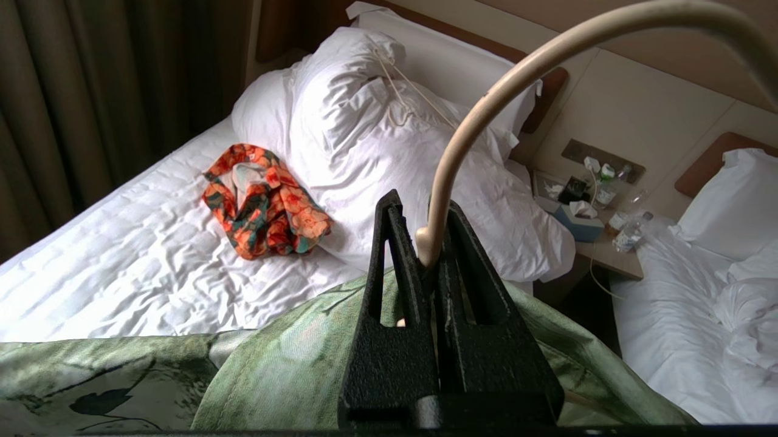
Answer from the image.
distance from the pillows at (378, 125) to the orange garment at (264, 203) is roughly 14.2 inches
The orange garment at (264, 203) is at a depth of 39.0 inches.
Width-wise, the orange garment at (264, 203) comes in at 9.3 inches.
